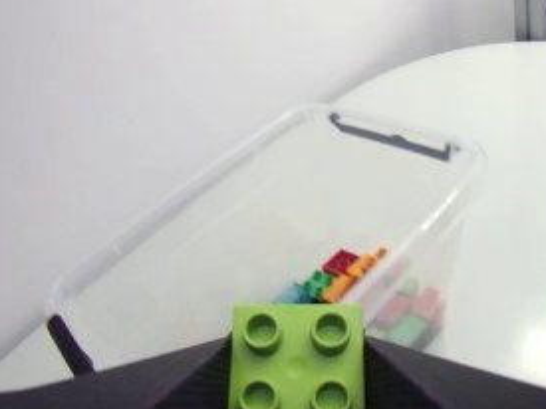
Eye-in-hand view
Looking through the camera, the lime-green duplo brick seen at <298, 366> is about 10.0 cm away.
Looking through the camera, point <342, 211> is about 44.0 cm away.
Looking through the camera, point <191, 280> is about 36.2 cm away.
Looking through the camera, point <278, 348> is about 10.2 cm away.
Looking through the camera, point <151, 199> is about 62.5 cm away.
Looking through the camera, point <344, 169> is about 40.3 cm away.
